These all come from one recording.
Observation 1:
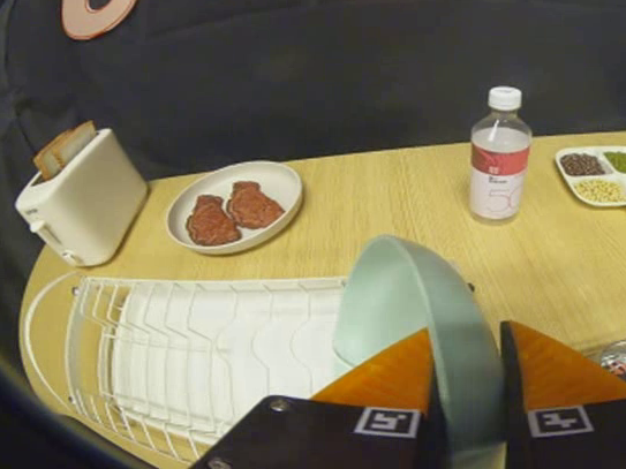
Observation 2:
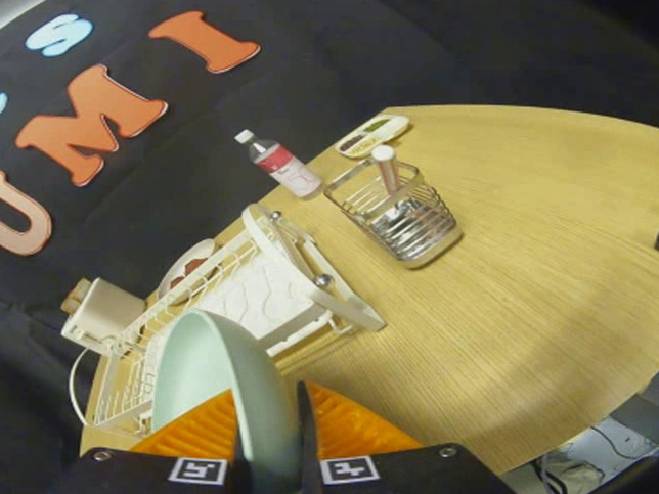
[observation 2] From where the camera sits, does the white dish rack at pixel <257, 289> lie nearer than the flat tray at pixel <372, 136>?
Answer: yes
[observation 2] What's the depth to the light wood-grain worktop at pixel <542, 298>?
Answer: 195 mm
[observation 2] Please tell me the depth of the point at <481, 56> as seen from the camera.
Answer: 752 mm
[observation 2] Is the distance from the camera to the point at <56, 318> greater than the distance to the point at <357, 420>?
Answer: yes
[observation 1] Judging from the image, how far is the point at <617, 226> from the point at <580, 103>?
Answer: 299 mm
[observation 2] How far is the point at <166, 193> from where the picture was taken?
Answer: 740 mm
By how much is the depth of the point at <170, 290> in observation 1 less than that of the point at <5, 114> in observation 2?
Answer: 71 mm
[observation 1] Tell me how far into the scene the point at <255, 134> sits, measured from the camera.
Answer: 619 mm
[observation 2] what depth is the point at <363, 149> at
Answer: 581 mm
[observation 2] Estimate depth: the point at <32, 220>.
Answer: 631 mm
